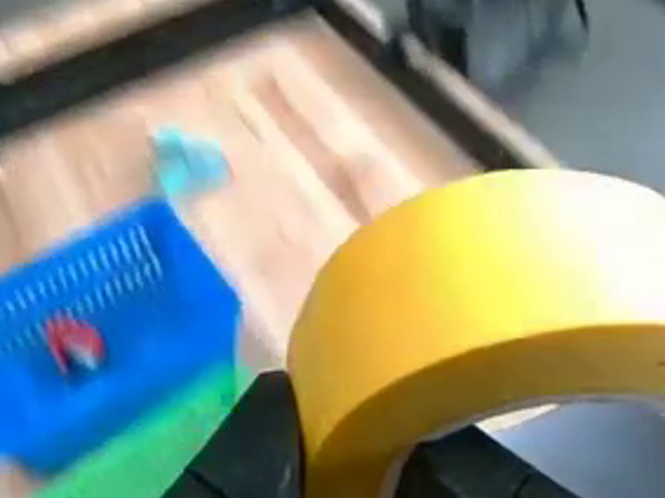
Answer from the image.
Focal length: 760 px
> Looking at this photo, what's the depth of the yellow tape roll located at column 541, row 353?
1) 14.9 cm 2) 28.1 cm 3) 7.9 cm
3
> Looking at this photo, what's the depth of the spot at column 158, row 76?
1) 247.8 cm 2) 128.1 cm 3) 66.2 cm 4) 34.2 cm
3
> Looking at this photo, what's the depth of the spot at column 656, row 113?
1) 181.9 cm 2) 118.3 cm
1
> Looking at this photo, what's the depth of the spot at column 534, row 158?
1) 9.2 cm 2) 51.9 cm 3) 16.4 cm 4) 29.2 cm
2
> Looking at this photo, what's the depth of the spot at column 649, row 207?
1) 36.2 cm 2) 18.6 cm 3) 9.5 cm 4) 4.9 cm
3
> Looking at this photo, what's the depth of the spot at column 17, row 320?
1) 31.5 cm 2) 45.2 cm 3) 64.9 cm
2
